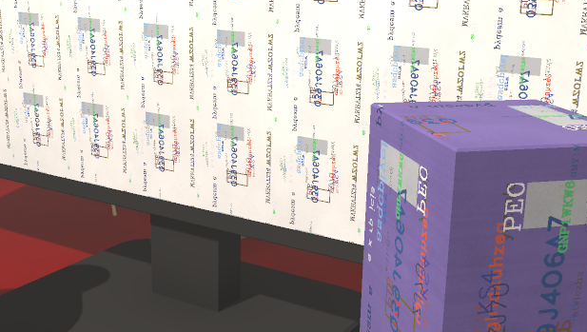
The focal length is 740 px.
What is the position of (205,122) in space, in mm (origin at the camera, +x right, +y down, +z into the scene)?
(-52, -26, 444)

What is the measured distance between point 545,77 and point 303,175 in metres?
0.144

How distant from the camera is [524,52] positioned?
13.35 inches

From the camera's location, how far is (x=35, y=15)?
497 mm

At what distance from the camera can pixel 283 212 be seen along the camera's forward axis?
429 millimetres

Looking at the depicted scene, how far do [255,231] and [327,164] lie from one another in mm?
68

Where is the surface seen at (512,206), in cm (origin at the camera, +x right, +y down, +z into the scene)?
(6.3, 1.2, 21.1)

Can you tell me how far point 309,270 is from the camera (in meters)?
0.577

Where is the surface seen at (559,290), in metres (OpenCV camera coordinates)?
(0.080, 0.038, 0.223)

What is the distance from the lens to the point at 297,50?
1.316 ft

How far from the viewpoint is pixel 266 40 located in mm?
410

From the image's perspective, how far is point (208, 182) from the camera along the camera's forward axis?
0.453 metres

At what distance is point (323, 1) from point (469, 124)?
174 millimetres

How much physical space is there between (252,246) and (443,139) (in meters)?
0.423

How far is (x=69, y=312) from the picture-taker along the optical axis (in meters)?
0.482

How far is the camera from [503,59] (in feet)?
1.131
